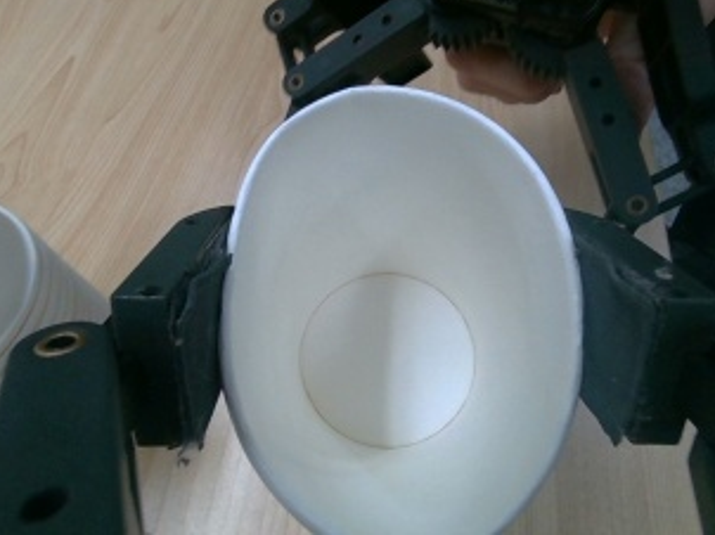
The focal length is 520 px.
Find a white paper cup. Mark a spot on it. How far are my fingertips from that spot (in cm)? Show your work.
Where the fingertips would meet: pixel (405, 260), depth ≈ 11.2 cm
White paper cup: pixel (403, 320), depth ≈ 11.7 cm
Ahead = object depth − fingertip depth = 11.7 − 11.2 = 0.5 cm
Right of the fingertips ≈ 0.0 cm
Down from the fingertips ≈ 1.4 cm
Straight-line distance = √(ahead² + right² + down²) = √(0.5² + 0.0² + 1.4²) = 1.5 cm
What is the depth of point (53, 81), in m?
0.34
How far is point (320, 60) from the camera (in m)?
0.16
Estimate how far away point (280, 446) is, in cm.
8.7
